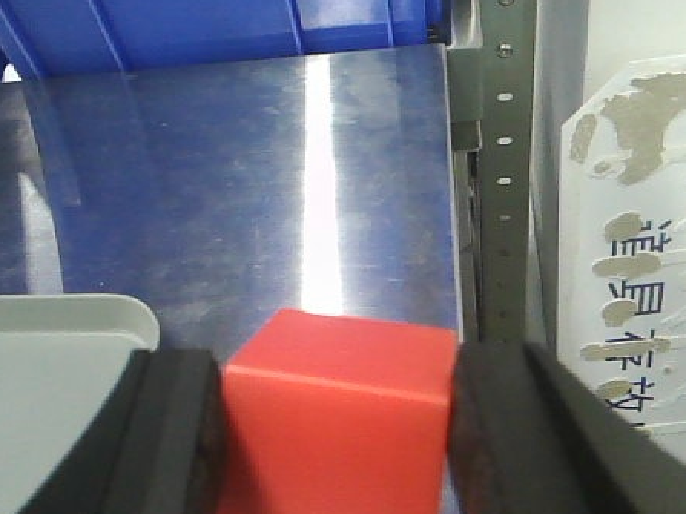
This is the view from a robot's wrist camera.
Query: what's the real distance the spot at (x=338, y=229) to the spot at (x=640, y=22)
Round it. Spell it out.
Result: Eighteen inches
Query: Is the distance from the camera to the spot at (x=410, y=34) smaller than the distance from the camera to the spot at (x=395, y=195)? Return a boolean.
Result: False
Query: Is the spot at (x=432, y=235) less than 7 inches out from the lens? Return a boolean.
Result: False
